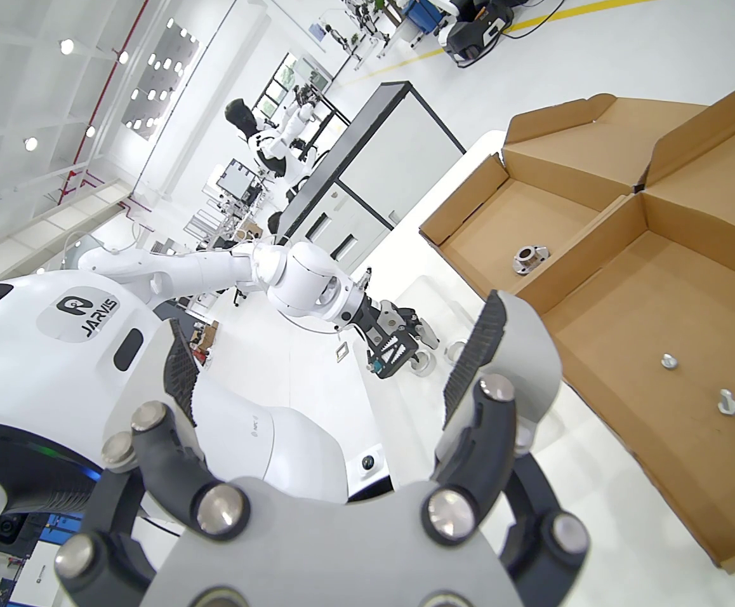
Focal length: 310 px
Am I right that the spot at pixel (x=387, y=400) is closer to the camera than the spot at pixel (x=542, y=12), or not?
yes
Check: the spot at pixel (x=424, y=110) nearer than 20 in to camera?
no
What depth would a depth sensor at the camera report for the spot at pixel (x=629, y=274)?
~15.6 in
